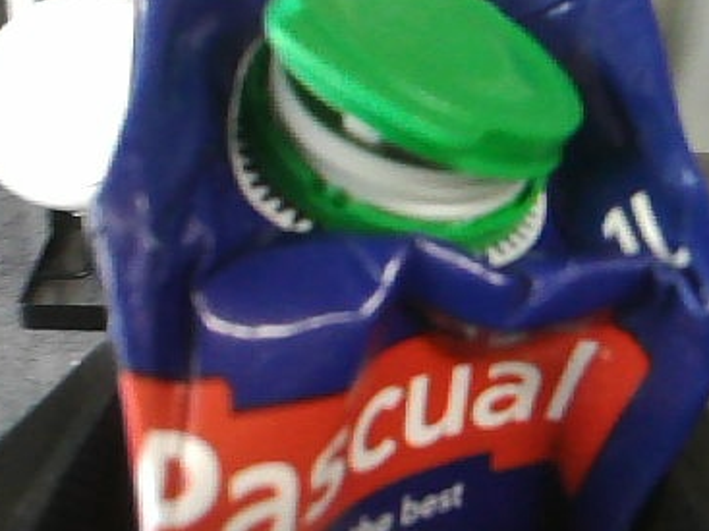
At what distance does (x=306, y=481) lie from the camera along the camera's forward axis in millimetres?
79

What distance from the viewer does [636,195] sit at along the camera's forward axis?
8.8 cm

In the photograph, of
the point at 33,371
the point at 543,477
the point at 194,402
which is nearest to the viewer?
the point at 194,402

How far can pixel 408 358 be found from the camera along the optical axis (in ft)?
0.266

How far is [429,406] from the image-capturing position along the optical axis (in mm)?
84

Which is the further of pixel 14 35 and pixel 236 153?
pixel 14 35

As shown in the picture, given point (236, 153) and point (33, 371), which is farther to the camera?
point (33, 371)

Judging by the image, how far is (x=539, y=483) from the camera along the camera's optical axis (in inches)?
3.68

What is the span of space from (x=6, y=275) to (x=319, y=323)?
460 millimetres

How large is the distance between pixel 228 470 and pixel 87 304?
0.405 metres

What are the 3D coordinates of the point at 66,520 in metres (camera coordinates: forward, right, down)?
(0.081, -0.023, 0.020)

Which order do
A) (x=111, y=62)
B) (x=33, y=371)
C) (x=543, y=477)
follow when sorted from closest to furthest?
(x=543, y=477) < (x=111, y=62) < (x=33, y=371)

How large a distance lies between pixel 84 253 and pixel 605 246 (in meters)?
0.448

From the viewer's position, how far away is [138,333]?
0.071m

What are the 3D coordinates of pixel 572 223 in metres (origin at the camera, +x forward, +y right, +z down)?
(0.090, 0.021, -0.004)

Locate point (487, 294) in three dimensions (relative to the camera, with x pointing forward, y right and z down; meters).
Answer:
(0.079, 0.011, 0.002)

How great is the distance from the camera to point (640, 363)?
8.4 centimetres

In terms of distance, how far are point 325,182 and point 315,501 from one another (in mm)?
26

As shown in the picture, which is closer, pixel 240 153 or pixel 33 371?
pixel 240 153

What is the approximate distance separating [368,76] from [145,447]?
33 millimetres

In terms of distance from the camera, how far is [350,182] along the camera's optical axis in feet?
0.262

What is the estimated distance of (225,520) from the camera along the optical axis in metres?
0.077
